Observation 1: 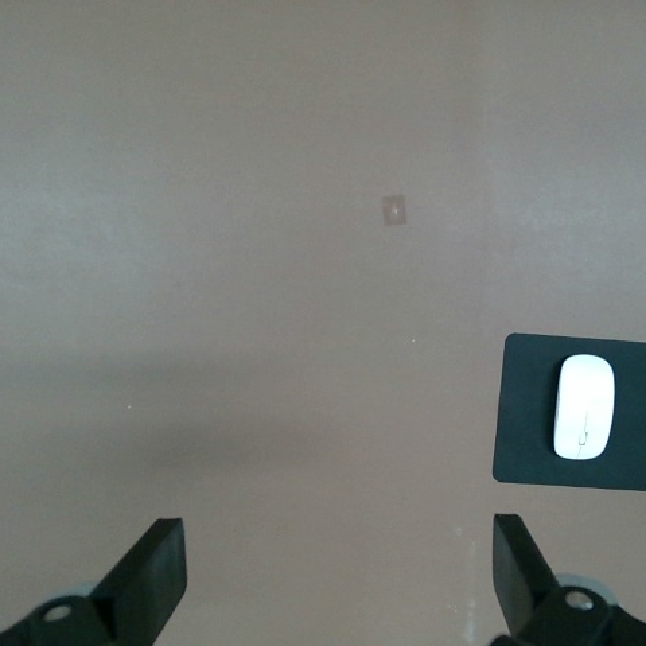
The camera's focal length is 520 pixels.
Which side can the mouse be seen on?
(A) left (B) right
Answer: (B) right
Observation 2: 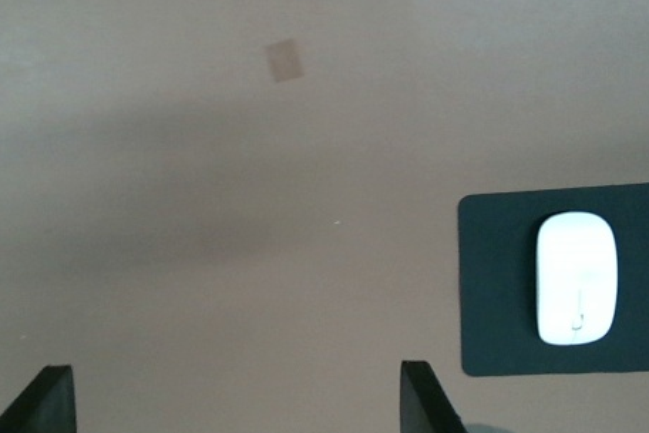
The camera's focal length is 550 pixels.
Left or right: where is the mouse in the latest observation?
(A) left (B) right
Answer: (B) right
